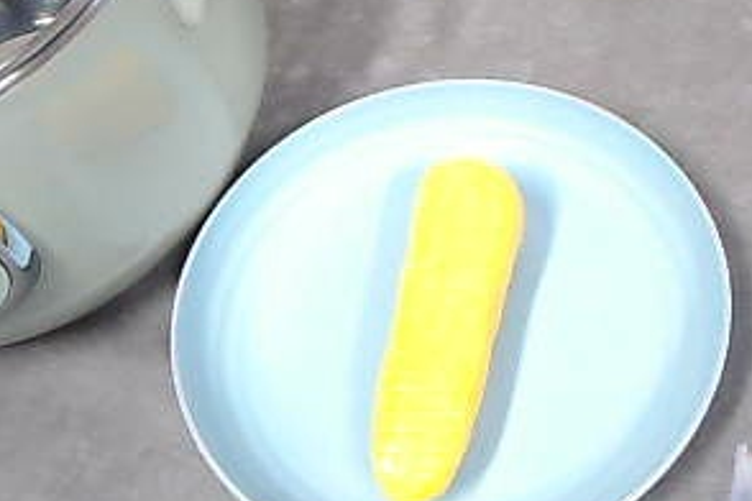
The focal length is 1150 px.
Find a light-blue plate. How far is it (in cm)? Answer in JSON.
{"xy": [615, 333], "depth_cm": 41.2}
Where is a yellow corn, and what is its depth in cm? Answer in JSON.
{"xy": [466, 210], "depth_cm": 40.8}
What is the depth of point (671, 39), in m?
0.480
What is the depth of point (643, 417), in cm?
39.3
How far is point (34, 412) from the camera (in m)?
0.451
